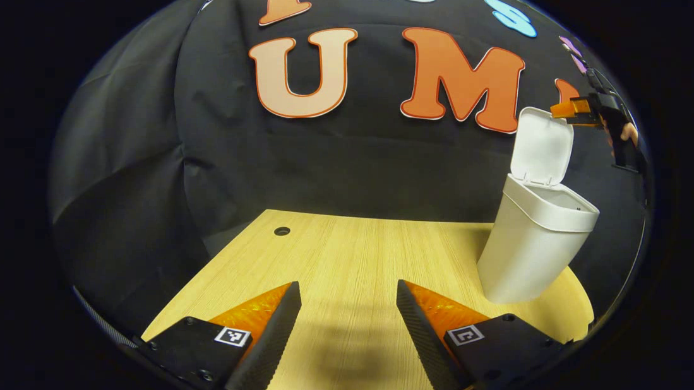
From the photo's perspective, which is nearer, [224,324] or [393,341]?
[224,324]

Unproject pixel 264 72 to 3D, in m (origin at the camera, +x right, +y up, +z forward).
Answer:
(-0.224, 0.381, 0.422)

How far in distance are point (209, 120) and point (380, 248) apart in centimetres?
64.0

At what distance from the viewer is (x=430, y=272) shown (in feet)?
1.374

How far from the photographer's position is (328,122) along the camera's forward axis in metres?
0.482

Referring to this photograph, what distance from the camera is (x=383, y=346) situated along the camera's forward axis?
242mm

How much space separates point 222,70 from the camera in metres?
0.399

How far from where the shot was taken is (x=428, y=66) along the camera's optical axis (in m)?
0.374

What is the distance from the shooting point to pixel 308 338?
257 mm

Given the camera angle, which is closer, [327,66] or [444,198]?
[327,66]

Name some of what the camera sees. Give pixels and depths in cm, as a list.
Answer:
- pale wooden desk (348, 250): 50.2 cm

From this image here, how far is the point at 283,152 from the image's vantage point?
0.534 meters

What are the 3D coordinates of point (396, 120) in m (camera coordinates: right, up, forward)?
(0.122, 0.209, 0.460)

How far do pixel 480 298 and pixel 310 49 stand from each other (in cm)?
79.0

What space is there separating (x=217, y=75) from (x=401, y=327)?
0.832 m

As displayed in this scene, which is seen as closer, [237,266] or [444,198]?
[237,266]

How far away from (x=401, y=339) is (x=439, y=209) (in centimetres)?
43.7

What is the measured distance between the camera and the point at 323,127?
1.608ft
